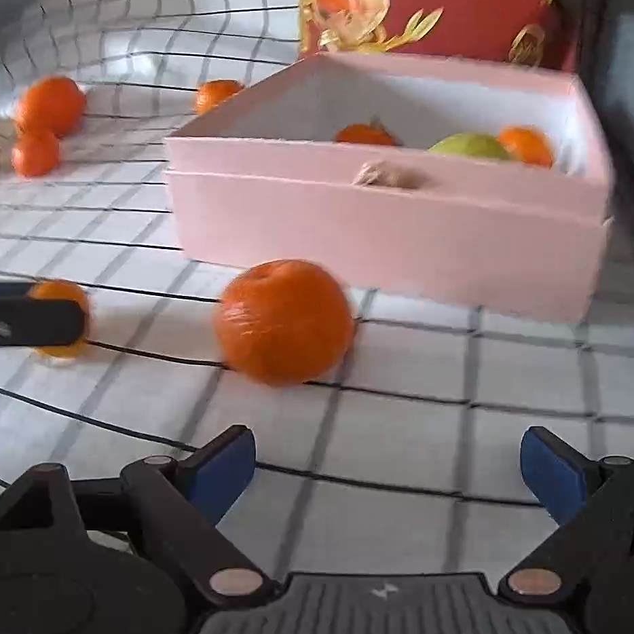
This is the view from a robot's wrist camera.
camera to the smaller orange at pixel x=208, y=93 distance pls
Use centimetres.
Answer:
around 39.5cm
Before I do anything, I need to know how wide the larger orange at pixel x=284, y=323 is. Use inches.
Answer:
around 1.8in
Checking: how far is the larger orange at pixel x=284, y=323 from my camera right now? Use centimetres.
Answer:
around 15.6cm
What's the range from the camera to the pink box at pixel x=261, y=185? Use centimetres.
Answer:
around 20.7cm
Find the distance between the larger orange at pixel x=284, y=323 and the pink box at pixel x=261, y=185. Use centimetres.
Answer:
around 8.0cm
